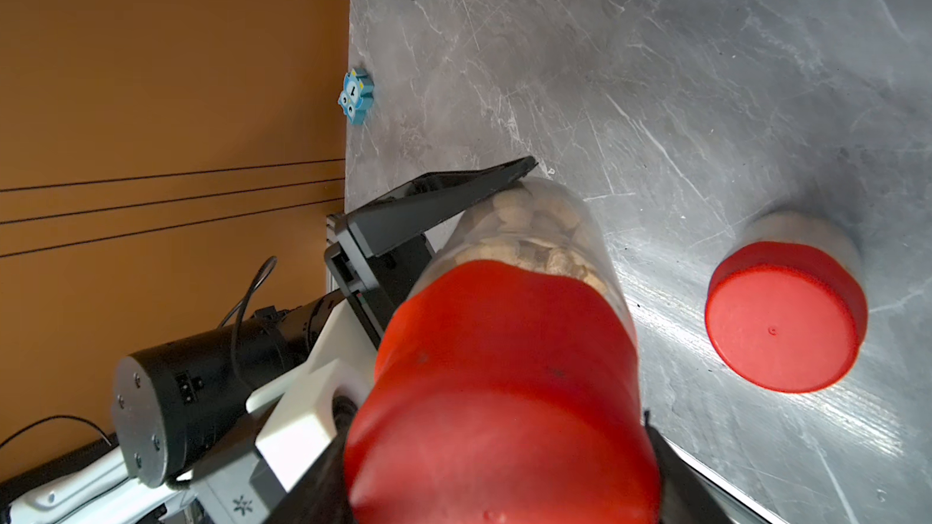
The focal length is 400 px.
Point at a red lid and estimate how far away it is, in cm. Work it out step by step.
Location: (787, 304)
Endpoints: (775, 390), (796, 244)
Apparent size = sqrt((796 - 775)^2 + (390 - 244)^2) = 148 px
Real size: about 7.2 cm
Depth = focal length * real size / apparent size = 400 * 7.2 / 148 = 19.5 cm
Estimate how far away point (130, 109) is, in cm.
48.5
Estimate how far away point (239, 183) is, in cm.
59.9
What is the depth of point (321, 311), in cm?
22.8
